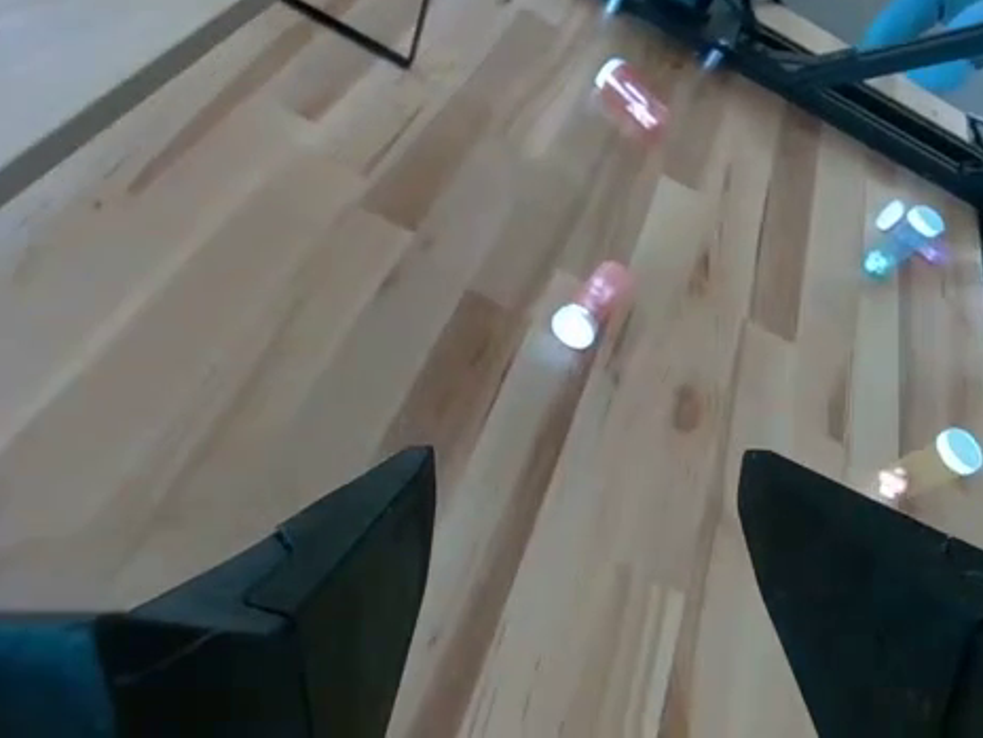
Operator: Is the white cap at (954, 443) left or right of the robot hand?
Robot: Right for the white cap at (954, 443).
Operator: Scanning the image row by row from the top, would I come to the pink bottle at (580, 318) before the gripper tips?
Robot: Yes.
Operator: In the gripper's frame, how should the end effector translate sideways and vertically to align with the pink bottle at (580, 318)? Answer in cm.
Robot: It's 1.4 cm to the right and 6.2 cm down in the gripper's frame.
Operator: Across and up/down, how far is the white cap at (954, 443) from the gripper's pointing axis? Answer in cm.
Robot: The in-plane displacement from the gripper axis to the white cap at (954, 443) amounts to 22.9 cm to the right and 12.2 cm down.
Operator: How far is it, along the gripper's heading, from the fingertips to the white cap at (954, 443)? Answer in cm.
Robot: Around 25.8 cm to go.
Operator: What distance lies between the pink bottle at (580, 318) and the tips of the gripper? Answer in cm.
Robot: Estimated at 31.2 cm.
